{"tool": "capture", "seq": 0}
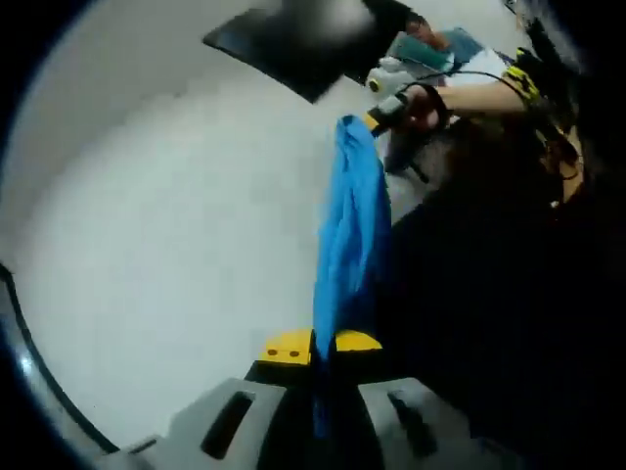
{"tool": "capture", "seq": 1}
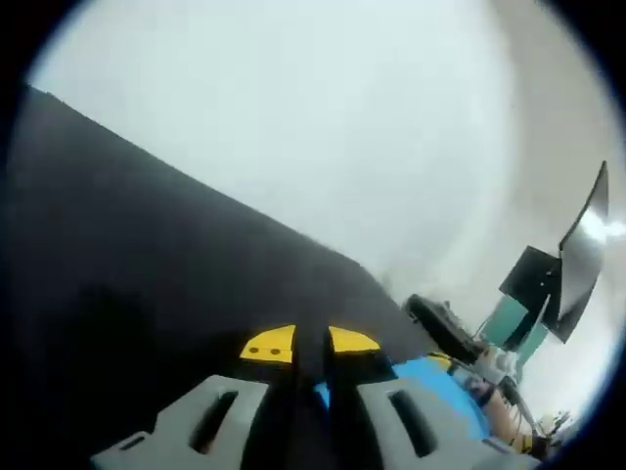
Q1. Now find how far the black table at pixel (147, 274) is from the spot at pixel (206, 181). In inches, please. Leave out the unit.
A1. 11.4

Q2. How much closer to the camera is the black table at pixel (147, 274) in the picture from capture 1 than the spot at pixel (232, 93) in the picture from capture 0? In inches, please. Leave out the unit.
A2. 40.3

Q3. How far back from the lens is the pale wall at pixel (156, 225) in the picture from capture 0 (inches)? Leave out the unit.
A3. 23.3

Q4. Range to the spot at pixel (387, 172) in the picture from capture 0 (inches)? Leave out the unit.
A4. 51.6

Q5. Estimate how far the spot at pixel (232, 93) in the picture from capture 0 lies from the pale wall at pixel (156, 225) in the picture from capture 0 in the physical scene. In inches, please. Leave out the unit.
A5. 44.0

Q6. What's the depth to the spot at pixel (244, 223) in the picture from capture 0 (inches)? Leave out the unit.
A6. 29.6

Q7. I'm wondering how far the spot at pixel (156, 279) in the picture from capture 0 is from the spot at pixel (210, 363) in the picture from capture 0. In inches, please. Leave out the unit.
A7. 12.6

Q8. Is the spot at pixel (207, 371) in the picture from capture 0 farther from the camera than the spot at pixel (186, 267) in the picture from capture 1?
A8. Yep

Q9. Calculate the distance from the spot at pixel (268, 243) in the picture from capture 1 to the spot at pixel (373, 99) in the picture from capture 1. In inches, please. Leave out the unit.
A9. 15.2

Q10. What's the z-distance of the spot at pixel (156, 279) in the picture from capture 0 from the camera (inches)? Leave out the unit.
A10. 20.3

